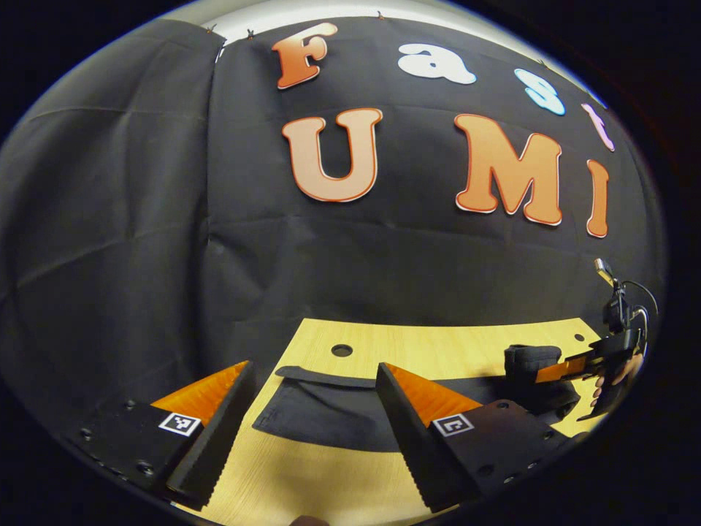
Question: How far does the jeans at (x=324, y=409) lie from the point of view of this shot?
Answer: In camera coordinates, the jeans at (x=324, y=409) has a depth of 37.7 centimetres.

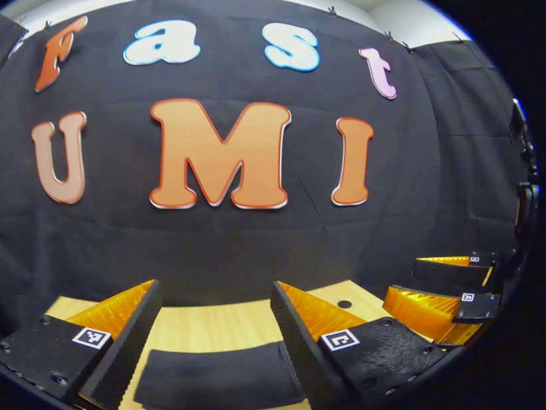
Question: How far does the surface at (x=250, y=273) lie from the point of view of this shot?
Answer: In camera coordinates, the surface at (x=250, y=273) has a depth of 59.2 centimetres.

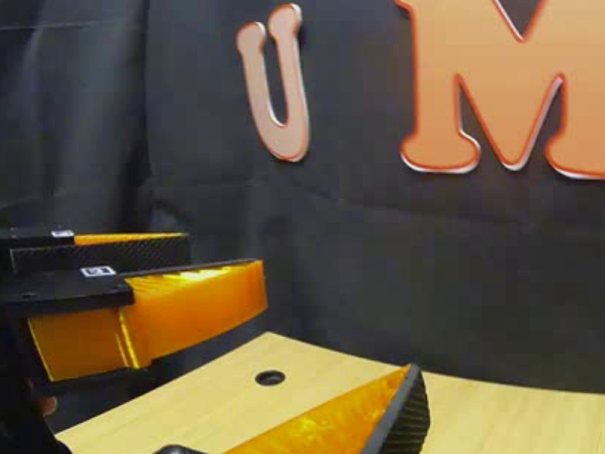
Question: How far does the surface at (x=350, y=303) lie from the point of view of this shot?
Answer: In camera coordinates, the surface at (x=350, y=303) has a depth of 86.7 centimetres.

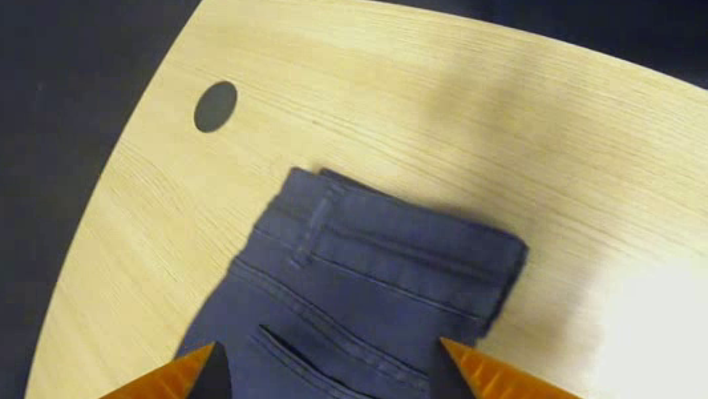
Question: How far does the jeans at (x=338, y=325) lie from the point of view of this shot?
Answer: In camera coordinates, the jeans at (x=338, y=325) has a depth of 26.8 centimetres.

